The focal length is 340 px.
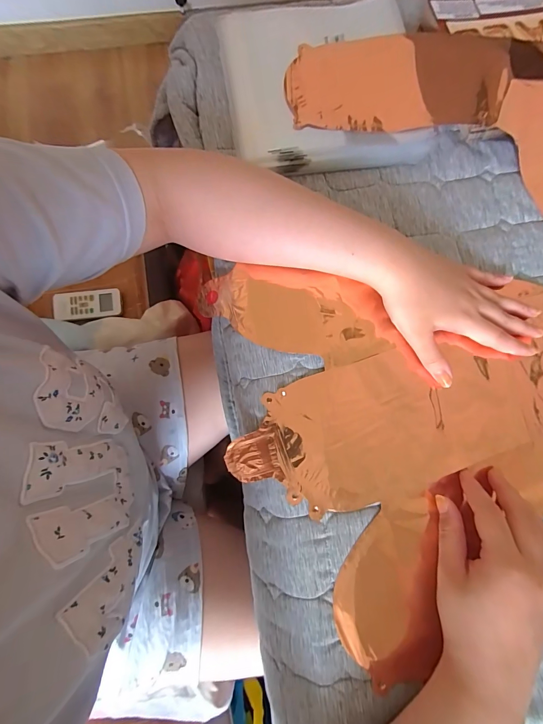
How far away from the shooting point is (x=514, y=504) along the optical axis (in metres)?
0.284

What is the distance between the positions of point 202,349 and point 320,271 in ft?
0.921

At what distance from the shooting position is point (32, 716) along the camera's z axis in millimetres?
189

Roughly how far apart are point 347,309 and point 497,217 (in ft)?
0.690

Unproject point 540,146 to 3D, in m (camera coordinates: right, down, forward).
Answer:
(0.306, -0.245, 0.385)

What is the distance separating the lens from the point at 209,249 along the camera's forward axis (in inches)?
13.45

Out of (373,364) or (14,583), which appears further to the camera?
(373,364)

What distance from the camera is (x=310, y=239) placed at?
0.308 metres

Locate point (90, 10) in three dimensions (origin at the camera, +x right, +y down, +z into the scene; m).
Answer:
(-0.614, -1.192, 1.150)

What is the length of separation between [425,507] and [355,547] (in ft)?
0.240

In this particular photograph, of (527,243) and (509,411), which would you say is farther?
(527,243)

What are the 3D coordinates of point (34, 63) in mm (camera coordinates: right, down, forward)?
(-852, -1072, 1219)

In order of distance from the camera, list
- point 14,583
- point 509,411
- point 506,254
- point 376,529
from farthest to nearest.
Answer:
point 506,254, point 509,411, point 376,529, point 14,583

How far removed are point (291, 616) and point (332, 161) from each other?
45.4cm

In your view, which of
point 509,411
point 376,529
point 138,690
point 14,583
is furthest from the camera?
point 138,690

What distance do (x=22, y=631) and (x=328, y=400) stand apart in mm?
271

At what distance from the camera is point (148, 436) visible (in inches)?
19.76

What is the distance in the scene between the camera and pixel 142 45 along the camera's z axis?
1.247 metres

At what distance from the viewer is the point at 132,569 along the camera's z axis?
12.48 inches

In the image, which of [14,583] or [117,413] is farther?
[117,413]

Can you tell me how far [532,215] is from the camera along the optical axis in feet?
1.268

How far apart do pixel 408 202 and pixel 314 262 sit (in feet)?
0.488

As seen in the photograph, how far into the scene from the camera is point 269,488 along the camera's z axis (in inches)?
12.53
